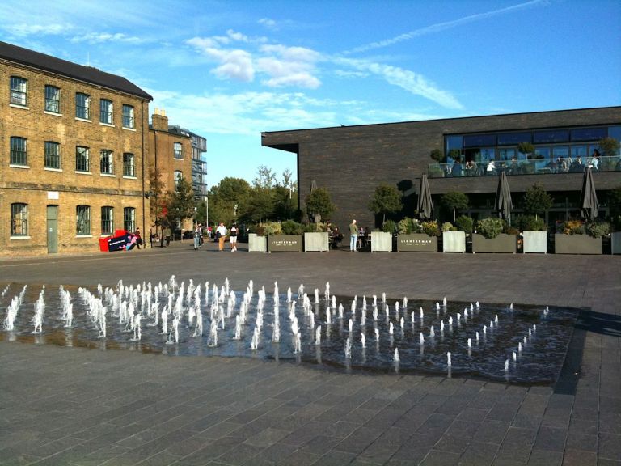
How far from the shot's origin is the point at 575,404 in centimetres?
530

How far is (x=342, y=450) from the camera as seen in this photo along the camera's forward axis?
4.28m

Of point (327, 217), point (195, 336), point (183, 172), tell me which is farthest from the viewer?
point (183, 172)

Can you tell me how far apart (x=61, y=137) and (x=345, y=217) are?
63.6 feet

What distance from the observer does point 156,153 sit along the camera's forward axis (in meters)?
61.4

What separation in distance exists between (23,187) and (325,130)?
20.8 metres

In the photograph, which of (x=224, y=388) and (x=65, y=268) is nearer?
(x=224, y=388)

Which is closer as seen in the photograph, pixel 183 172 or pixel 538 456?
pixel 538 456

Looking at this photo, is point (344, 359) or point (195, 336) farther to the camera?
point (195, 336)

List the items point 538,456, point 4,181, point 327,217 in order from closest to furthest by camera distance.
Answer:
point 538,456 < point 4,181 < point 327,217

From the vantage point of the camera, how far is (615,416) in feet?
16.2

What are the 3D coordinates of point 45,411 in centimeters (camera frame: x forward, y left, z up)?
(523, 234, -157)

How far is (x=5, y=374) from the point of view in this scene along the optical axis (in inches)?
261

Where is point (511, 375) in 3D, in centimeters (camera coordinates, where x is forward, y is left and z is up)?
(638, -216, -154)

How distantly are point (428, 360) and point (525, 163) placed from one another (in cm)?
3108

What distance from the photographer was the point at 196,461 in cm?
411

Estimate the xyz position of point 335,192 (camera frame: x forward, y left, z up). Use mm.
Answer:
(43250, -1858, 2979)

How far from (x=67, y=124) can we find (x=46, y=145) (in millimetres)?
2012

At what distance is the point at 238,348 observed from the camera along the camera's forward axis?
26.5ft

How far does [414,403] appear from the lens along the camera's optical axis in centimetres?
539

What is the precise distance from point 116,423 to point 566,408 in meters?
3.85

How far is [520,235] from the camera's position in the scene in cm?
2900

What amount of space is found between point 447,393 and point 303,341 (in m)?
3.18
